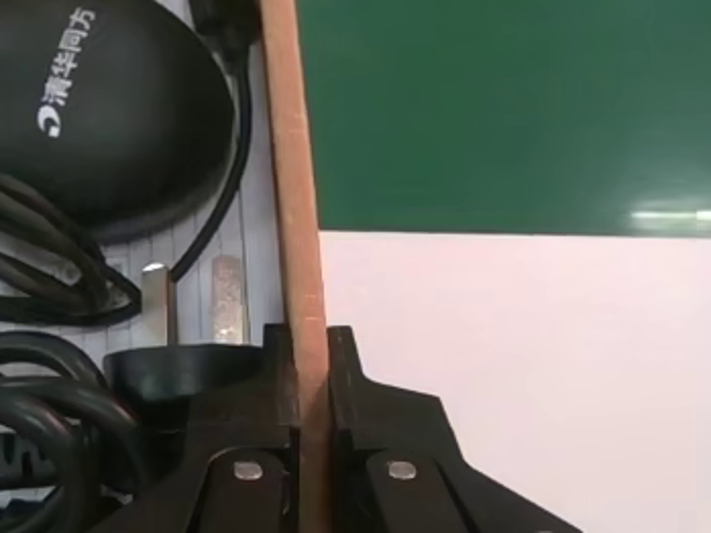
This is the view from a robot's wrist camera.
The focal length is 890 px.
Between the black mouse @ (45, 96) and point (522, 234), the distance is 10.2 in.
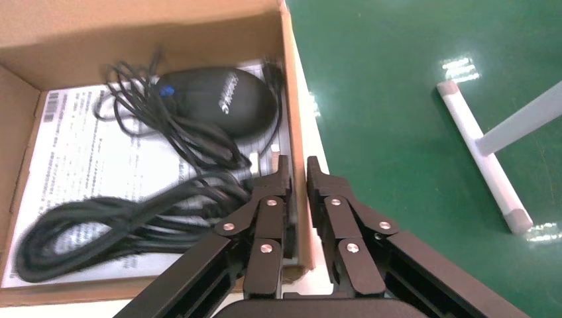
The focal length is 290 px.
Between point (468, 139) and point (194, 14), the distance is 37.1 in.
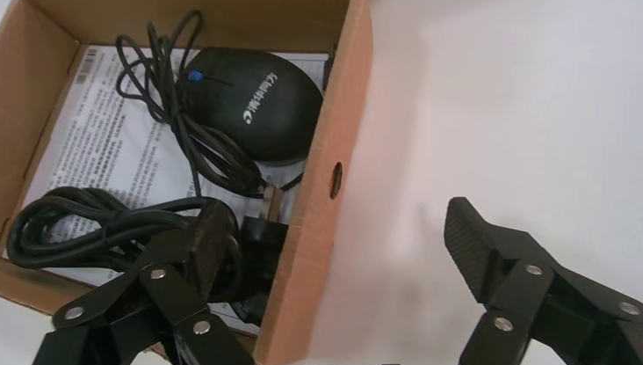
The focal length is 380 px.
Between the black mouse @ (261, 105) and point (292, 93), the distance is 0.7 in.
